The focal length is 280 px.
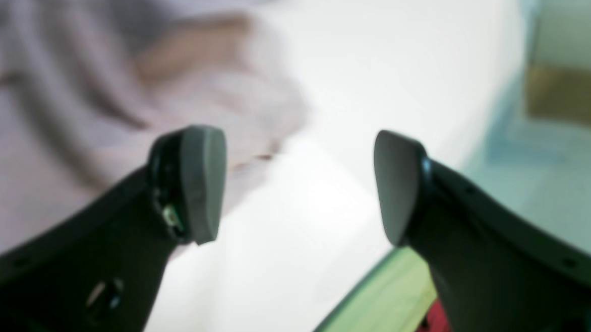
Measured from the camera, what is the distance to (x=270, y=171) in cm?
24.7

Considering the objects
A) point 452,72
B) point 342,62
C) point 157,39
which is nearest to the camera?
point 157,39

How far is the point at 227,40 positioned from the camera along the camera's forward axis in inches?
7.24

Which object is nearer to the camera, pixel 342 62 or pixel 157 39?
pixel 157 39

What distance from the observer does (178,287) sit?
0.235 m

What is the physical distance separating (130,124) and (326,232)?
0.777ft

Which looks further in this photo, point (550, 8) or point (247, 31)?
point (550, 8)

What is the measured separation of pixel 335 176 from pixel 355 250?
0.471 ft

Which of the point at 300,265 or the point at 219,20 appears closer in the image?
the point at 219,20

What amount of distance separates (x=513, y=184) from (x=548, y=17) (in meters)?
0.300

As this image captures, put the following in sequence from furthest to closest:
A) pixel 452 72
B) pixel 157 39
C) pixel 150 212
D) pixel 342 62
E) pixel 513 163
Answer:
1. pixel 513 163
2. pixel 452 72
3. pixel 342 62
4. pixel 157 39
5. pixel 150 212

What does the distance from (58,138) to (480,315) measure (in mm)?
200

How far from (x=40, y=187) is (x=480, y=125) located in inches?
22.34

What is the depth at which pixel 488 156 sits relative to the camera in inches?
21.71

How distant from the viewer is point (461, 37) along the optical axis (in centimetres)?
33.4

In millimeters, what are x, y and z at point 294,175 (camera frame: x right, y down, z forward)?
(-1, 9, 264)

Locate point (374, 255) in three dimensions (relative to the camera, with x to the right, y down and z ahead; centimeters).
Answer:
(12.3, 13.9, 42.6)

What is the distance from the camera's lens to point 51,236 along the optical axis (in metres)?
0.057

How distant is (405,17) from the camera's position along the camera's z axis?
0.266 metres

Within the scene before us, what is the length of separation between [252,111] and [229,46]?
1.91 inches

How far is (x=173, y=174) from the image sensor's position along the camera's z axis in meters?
0.076

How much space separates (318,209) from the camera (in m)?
0.306

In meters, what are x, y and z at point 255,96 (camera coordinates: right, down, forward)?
(-0.030, -0.053, 0.211)
